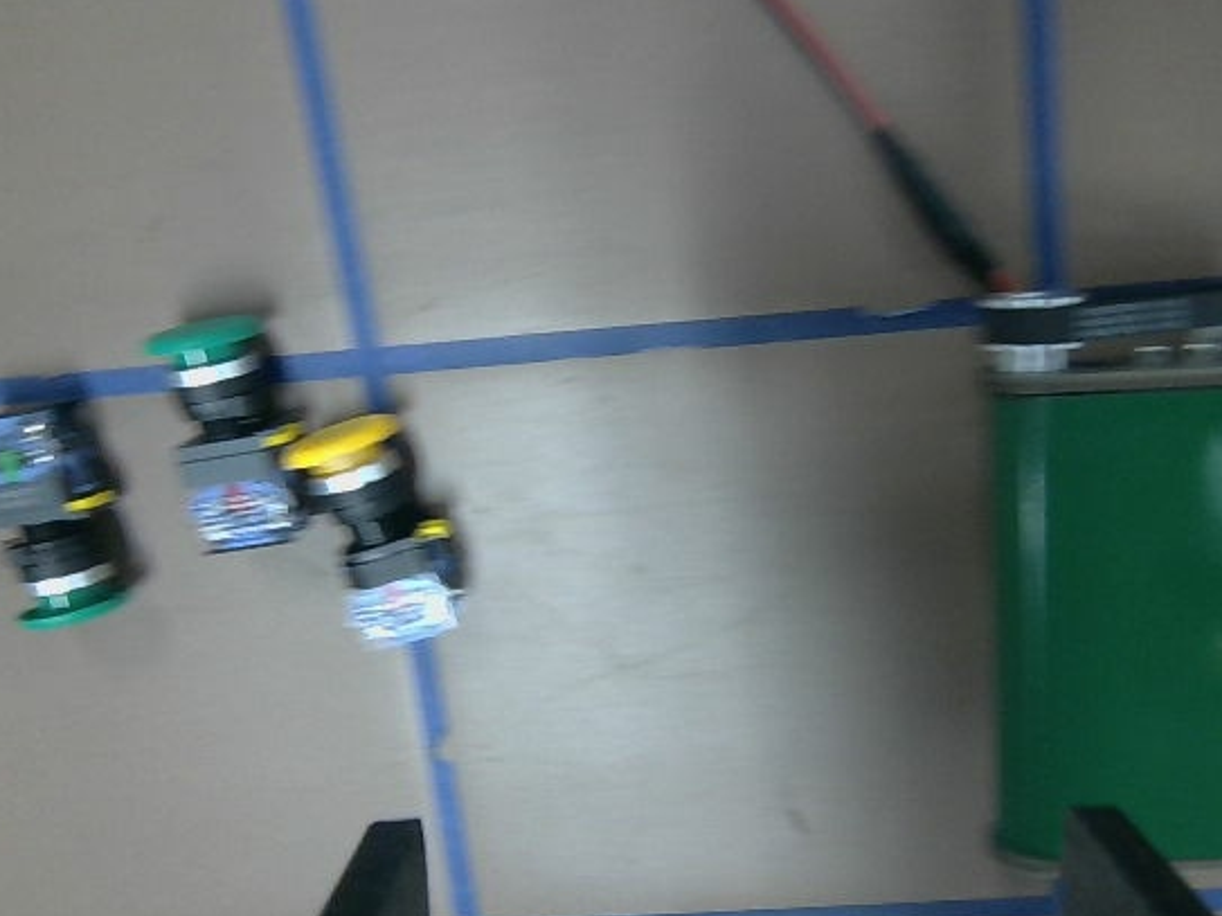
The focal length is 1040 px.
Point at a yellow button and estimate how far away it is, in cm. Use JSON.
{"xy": [345, 446], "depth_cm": 34.8}
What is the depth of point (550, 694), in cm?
40.3
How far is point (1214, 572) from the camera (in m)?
0.303
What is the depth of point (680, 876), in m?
0.420
